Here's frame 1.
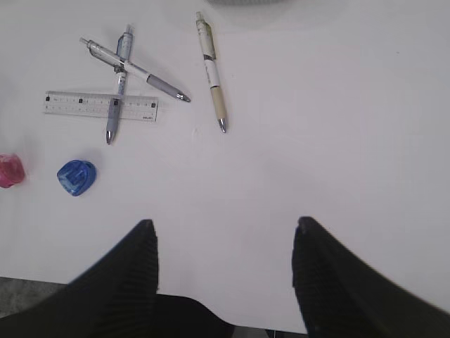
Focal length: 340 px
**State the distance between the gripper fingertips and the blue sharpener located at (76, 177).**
344 millimeters.

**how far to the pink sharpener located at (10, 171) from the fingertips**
401 millimeters.

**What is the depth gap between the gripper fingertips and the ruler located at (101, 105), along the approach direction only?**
321 millimeters.

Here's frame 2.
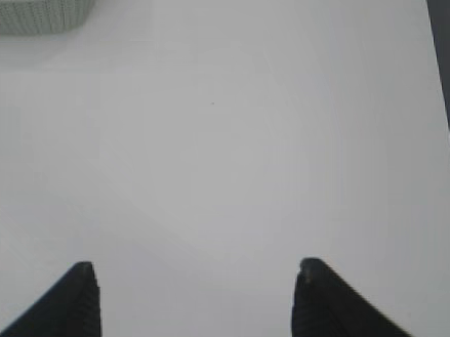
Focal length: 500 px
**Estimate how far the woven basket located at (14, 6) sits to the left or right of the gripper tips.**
123 millimeters to the left.

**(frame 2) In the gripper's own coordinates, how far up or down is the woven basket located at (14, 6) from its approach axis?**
29 millimeters up.

